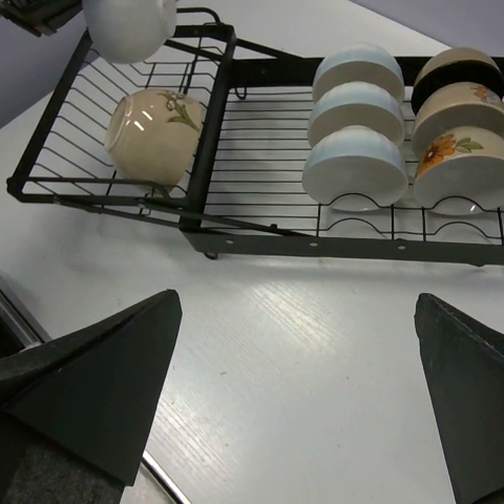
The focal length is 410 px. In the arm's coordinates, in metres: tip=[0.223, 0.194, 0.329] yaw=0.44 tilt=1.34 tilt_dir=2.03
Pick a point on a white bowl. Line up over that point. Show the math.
White bowl: at (128, 25)
Spot straight below the gripper: (335, 403)
Offset right in the image ≈ -0.183 m
Offset up in the image ≈ 0.322 m
Image right, in the arm's axes = (cos(yaw), sin(yaw)) = (cos(0.44), sin(0.44)) = (0.905, 0.426)
Image up, in the arm's axes = (-sin(yaw), cos(yaw)) = (-0.426, 0.905)
Move = offset right × image right + offset up × image up = -0.183 × (0.905, 0.426) + 0.322 × (-0.426, 0.905) = (-0.303, 0.213) m
Goal = tip + move = (0.223, 0.194) + (-0.303, 0.213) = (-0.080, 0.407) m
Length of the move = √((-0.303)² + 0.213²) = 0.370 m
Already lined up (within 0.02 m)? 0.370 ≥ 0.02, so no
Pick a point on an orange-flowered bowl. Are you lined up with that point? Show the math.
Orange-flowered bowl: at (468, 169)
Spot straight below the gripper: (335, 403)
Offset right in the image ≈ 0.148 m
Offset up in the image ≈ 0.216 m
Image right, in the arm's axes = (cos(yaw), sin(yaw)) = (cos(0.44), sin(0.44)) = (0.905, 0.426)
Image up, in the arm's axes = (-sin(yaw), cos(yaw)) = (-0.426, 0.905)
Move = offset right × image right + offset up × image up = 0.148 × (0.905, 0.426) + 0.216 × (-0.426, 0.905) = (0.042, 0.259) m
Goal = tip + move = (0.223, 0.194) + (0.042, 0.259) = (0.265, 0.453) m
Length of the move = √(0.042² + 0.259²) = 0.262 m
Lined up (within 0.02 m)? 0.262 ≥ 0.02, so no
